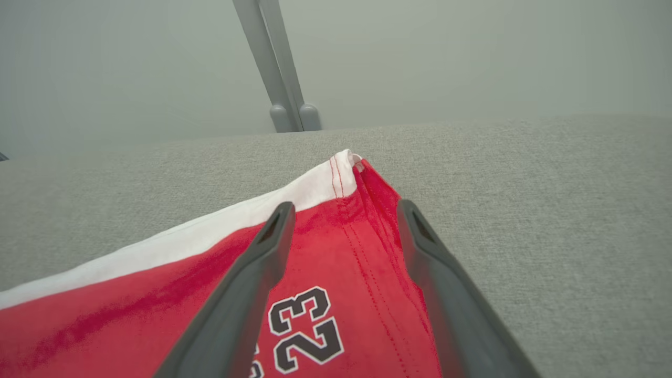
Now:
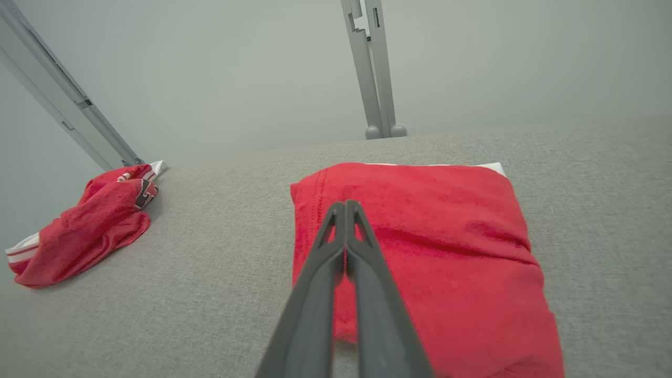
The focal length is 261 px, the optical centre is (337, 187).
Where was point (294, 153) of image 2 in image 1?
[128, 161]
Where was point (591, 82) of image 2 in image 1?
[512, 64]
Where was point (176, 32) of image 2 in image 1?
out of view
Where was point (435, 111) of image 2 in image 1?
[346, 91]
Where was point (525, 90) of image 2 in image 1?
[443, 70]
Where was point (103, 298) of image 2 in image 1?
out of view
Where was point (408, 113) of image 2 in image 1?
[316, 91]
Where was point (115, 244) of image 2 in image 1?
out of view
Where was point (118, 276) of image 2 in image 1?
out of view
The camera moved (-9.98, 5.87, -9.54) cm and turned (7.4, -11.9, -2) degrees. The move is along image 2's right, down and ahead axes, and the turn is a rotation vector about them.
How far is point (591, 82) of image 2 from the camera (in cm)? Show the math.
Same point in image 1: (512, 64)
Lens distortion: too large to triangulate
Depth ≈ 49.7 cm
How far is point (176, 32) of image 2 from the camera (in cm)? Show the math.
Same point in image 1: out of view, so can't triangulate
Depth ≈ 66.2 cm
